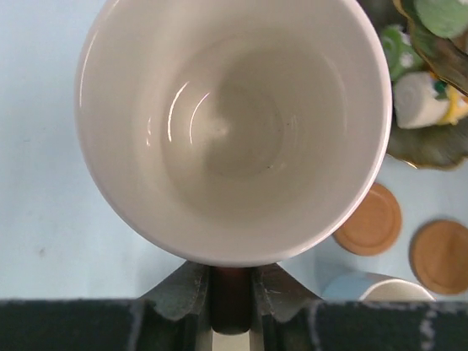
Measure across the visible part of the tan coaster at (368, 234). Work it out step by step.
Physical span: about 8.6 cm
Edges: (352, 252), (395, 199)
Apparent span = sqrt((395 - 352)^2 + (252 - 199)^2) = 68 px
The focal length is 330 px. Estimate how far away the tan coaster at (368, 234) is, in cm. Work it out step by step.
Distance from the camera = focal length * physical span / apparent span = 330 * 8.6 / 68 = 41.7 cm
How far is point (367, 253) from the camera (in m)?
0.392
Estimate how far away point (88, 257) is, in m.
0.370
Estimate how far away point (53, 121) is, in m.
0.382
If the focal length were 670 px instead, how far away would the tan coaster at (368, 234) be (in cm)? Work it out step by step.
Distance from the camera = focal length * physical span / apparent span = 670 * 8.6 / 68 = 84.7 cm
